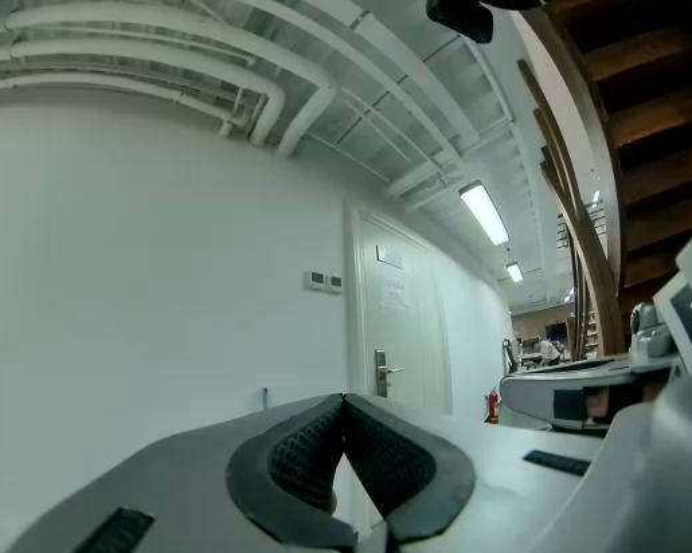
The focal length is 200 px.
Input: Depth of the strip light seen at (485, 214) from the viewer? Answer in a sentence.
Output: The distance from the camera to the strip light seen at (485, 214) is 1764 millimeters.
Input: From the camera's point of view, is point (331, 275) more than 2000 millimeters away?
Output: no
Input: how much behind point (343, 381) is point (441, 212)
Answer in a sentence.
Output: Along the optical axis, point (441, 212) is offset behind point (343, 381) by 1495 millimeters.
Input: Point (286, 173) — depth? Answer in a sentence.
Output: In this image, the depth of point (286, 173) is roughly 1106 millimeters.
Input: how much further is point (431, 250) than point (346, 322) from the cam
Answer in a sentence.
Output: The depth gap between point (346, 322) and the farther point (431, 250) is 1074 millimeters.
